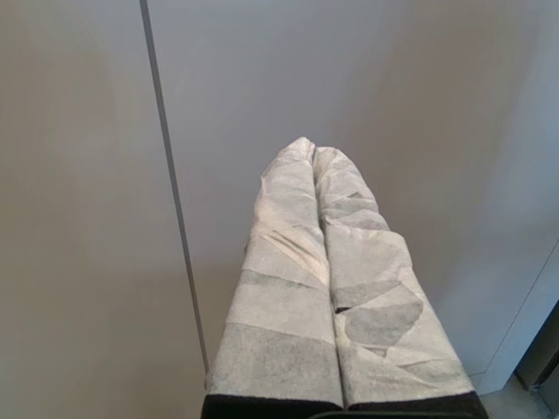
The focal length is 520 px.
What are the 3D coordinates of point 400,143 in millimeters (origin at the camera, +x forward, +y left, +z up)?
(467, -108, 60)

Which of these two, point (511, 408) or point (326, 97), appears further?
point (511, 408)

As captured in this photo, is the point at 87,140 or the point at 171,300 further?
the point at 171,300

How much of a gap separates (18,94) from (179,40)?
0.12 meters

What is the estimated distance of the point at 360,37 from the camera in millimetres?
382

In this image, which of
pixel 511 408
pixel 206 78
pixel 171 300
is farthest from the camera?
pixel 511 408

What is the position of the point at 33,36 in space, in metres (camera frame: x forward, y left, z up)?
(0.321, 0.157, 0.110)

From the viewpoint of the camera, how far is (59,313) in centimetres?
51.3

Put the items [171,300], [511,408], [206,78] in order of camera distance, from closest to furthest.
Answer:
[206,78]
[171,300]
[511,408]

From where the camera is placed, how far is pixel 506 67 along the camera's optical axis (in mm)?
437

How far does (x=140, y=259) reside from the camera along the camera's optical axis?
1.605ft

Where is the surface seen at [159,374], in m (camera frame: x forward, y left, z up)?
(0.643, 0.150, -0.205)

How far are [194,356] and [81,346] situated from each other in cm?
13.7

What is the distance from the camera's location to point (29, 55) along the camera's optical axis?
1.079ft

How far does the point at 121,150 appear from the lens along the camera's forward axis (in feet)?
1.30

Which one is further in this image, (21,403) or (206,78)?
(21,403)

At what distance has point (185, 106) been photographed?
386 millimetres

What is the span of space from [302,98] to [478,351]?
60.0cm

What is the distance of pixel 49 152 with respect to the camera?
1.257 ft

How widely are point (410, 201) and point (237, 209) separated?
0.18m

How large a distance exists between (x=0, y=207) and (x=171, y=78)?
17.7 cm

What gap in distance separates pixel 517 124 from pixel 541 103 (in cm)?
2.8

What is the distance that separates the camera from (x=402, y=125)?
1.487 feet
